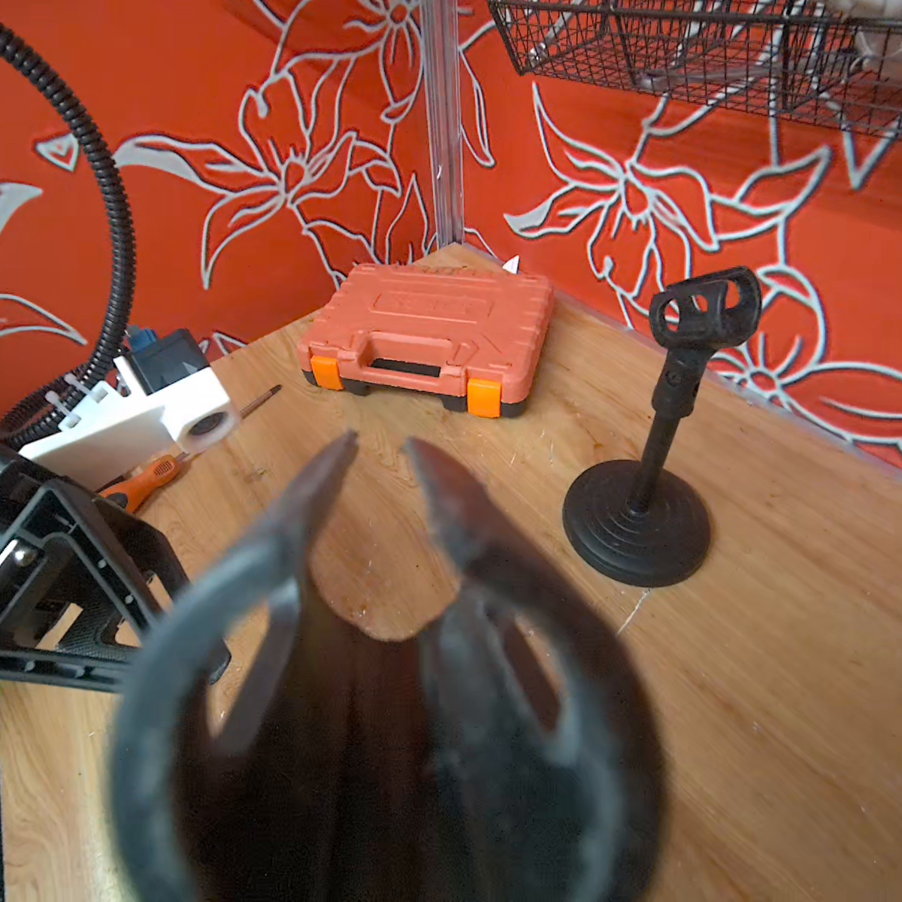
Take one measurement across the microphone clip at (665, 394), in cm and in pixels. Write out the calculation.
Real size ≈ 22.1 cm
Opposite edges: (624, 582), (691, 278)
Size in pixels = √((691 - 624)² + (582 - 278)²) = 311 px
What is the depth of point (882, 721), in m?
0.32
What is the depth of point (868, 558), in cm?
39.0
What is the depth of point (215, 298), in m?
0.70
